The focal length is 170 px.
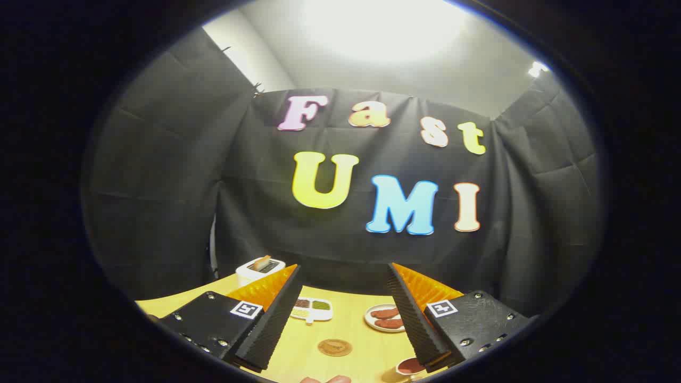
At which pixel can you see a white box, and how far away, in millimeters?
(259, 269), 484 millimeters

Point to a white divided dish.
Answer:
[313, 309]

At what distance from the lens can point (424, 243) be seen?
727mm

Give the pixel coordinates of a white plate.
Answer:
(384, 318)

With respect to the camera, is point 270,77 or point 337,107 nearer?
point 337,107

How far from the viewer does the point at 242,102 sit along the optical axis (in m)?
0.815

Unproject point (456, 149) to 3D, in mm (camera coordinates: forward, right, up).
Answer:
(801, 615, 316)

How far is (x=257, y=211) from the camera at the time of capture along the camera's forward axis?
764 millimetres

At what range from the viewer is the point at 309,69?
4.780 ft

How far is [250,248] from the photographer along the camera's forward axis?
735 millimetres

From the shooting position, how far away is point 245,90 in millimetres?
795

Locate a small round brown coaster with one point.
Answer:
(335, 348)

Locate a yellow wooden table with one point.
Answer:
(351,330)

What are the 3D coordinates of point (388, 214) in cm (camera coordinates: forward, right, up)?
(75.4, 18.8, -8.0)

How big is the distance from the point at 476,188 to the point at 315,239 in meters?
0.888

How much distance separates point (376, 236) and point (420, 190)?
32.1 centimetres

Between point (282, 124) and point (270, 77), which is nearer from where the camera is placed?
point (282, 124)

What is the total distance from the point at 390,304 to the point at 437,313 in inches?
23.75

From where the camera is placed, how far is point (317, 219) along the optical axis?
2.468 feet

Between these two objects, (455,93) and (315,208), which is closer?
(315,208)

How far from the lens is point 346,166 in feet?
2.591

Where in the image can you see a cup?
[410,367]

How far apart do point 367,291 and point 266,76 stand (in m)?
2.152
